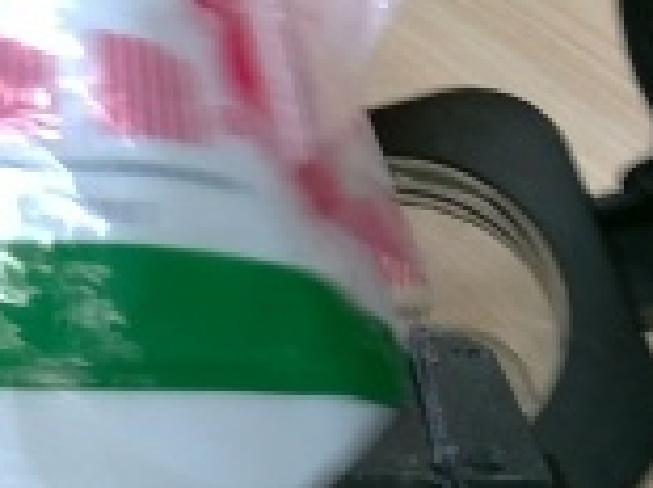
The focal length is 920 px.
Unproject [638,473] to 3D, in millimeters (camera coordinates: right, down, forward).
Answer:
(39, 29, 112)

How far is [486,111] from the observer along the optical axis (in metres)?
0.15

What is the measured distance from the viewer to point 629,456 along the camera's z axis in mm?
113

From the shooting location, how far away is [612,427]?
11.6 centimetres

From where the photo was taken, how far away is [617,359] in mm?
121

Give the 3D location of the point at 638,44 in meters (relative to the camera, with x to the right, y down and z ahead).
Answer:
(0.044, -0.028, 0.134)

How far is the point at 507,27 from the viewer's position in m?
0.27

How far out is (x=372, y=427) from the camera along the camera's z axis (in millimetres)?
84

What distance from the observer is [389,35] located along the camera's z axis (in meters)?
0.27

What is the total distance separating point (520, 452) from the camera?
0.271 feet

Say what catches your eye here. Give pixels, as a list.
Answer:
- clear jar (486, 250)

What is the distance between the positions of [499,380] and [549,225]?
0.104ft
